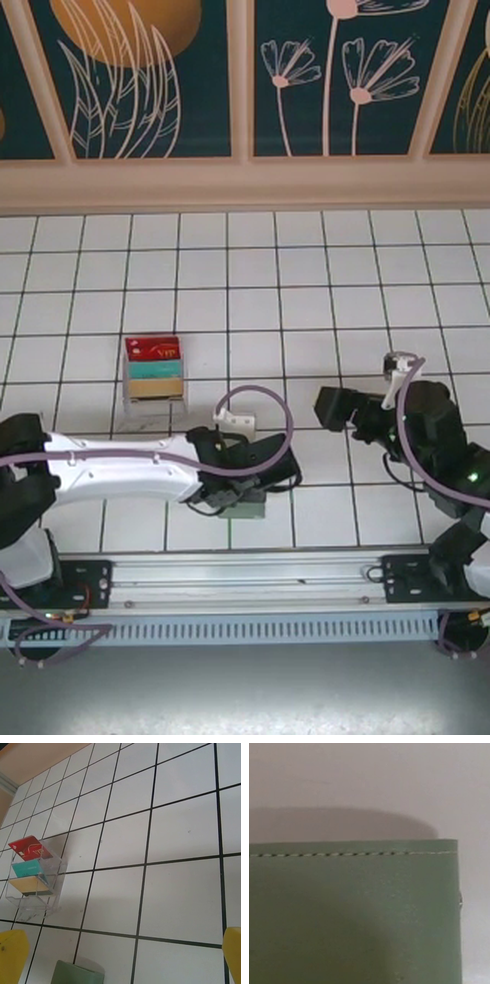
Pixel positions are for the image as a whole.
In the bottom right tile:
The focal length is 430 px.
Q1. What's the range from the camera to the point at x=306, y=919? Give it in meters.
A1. 0.094m, roughly.

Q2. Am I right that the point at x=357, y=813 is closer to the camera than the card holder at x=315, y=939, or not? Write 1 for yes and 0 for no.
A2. 0

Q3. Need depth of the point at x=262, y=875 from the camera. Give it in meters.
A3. 0.092m, roughly.

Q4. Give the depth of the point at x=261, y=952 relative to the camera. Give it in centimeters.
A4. About 9.1cm.

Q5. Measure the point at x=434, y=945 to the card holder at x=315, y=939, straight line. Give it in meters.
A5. Best guess: 0.028m.

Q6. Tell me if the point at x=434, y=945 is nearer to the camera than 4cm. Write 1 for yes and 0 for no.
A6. 0

